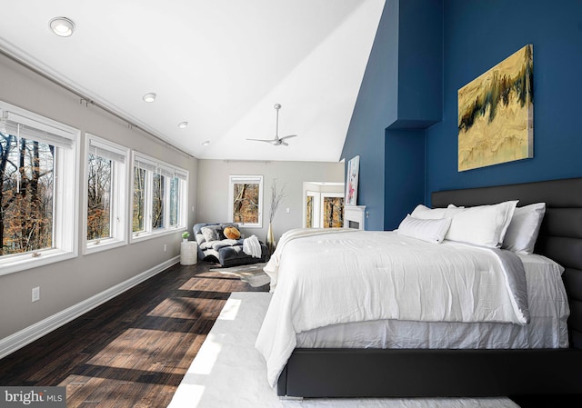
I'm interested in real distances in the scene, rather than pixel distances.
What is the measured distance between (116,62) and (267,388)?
3.16 metres

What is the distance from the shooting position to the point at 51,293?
261cm

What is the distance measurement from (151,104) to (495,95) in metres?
3.83

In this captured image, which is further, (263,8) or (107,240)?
(107,240)

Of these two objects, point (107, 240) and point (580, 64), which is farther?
point (107, 240)

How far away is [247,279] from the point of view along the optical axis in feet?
14.6

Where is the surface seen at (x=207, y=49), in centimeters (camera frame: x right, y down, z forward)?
(-93, -173, 313)

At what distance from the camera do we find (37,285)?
2477 mm

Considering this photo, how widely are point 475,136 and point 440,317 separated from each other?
75.5 inches

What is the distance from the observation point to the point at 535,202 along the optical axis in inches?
79.8

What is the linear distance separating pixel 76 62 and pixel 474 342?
12.4 ft

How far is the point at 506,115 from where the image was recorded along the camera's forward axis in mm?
2330

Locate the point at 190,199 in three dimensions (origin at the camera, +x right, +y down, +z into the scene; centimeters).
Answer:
(-235, -11, 655)

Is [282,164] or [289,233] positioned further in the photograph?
[282,164]

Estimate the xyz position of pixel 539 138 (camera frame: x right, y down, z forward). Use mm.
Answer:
(1836, -483, 2064)

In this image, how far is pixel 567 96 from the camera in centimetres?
188

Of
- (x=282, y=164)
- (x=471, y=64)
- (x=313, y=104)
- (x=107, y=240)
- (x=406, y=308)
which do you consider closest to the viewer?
(x=406, y=308)

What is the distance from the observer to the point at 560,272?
67.1 inches

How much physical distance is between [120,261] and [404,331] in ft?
11.9

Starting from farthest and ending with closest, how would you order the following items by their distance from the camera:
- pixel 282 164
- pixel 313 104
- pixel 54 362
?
1. pixel 282 164
2. pixel 313 104
3. pixel 54 362

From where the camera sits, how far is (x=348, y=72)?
4746mm

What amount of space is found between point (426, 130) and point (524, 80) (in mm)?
1524

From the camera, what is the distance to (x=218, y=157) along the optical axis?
6.91m
